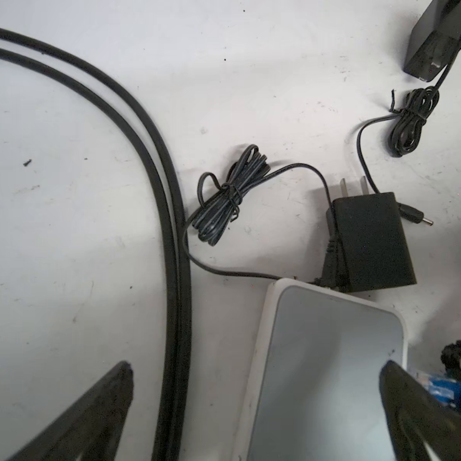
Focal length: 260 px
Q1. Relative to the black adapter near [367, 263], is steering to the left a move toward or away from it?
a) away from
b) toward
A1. a

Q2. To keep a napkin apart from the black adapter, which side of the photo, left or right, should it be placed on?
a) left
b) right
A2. a

